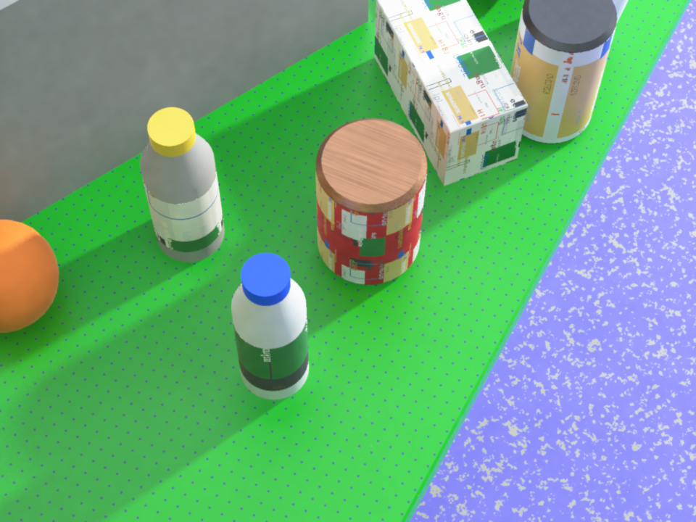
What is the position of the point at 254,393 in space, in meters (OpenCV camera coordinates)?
(-0.065, 0.091, 0.972)

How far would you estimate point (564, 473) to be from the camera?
180.0cm

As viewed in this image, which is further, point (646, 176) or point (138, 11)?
point (646, 176)

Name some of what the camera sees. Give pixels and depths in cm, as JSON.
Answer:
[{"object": "bottle", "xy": [181, 187], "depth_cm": 93.6}]

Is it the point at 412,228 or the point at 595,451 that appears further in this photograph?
the point at 595,451

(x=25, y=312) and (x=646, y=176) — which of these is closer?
(x=25, y=312)

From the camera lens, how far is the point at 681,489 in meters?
1.791

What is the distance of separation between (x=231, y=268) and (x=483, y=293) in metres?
0.182

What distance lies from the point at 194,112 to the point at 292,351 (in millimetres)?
245

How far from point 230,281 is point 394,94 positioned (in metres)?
0.202

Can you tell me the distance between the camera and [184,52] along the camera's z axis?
1005 millimetres

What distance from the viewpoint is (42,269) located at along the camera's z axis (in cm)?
95.5

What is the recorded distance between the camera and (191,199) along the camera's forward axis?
0.949m

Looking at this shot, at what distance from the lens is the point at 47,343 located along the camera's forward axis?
0.991m

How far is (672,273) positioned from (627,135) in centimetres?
23.0

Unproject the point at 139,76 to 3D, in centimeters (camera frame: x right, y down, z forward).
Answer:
(-14.6, -12.9, 99.3)

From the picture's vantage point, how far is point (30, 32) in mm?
887

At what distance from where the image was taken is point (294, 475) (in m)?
0.945
